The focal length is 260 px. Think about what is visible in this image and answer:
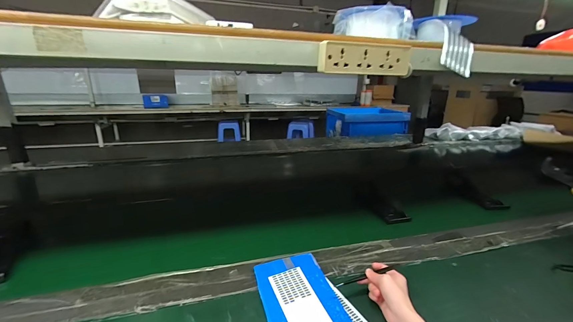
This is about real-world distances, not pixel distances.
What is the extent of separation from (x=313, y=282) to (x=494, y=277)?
372 mm

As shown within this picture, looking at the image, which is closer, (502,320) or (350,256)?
(502,320)

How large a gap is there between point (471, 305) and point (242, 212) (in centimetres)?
74.6

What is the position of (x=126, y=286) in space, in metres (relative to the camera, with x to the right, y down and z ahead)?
(-0.289, 0.228, 0.468)

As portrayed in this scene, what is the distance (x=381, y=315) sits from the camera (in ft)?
1.402

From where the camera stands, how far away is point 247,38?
1.388 feet

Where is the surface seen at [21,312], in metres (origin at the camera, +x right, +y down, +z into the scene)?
(-0.424, 0.242, 0.414)

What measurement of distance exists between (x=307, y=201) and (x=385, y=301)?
587 mm

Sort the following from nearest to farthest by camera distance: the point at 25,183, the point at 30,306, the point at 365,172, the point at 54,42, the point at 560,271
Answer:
the point at 54,42 < the point at 30,306 < the point at 560,271 < the point at 365,172 < the point at 25,183

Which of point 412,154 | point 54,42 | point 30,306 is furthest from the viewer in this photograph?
point 412,154

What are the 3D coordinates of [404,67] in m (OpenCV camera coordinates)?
(0.219, -0.175, 0.482)

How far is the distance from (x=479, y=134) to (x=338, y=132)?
3.420 feet

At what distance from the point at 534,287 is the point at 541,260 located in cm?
13.3

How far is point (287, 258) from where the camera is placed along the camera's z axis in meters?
0.544

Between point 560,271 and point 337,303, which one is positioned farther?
point 560,271

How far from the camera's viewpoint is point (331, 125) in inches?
96.13

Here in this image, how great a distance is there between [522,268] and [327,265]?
0.423m

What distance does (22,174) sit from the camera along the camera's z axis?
1.046 m

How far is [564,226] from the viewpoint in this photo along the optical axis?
0.728m

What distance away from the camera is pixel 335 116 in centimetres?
229.0

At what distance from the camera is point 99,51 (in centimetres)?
37.6

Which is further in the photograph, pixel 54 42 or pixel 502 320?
pixel 502 320

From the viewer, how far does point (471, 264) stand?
0.563 metres
